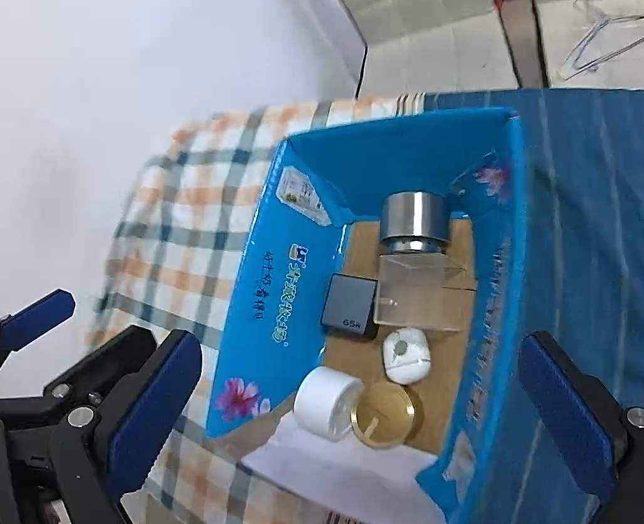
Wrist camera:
The distance from the camera to pixel column 394, row 303 is 0.351 meters.
Pixel column 328, row 280 appears at a camera distance of 0.436 meters.
The distance from the camera to pixel column 237, row 43 comes out to 0.834 meters.
Relative to the camera, pixel column 590, row 329 sits at a depth of 0.281 meters.
The range from the camera to pixel column 166, row 105 is 0.721 meters.
The distance from the camera to pixel column 169, row 135 comes out to 0.743 meters.
The distance from the camera to pixel column 160, row 228 is 0.661 meters.
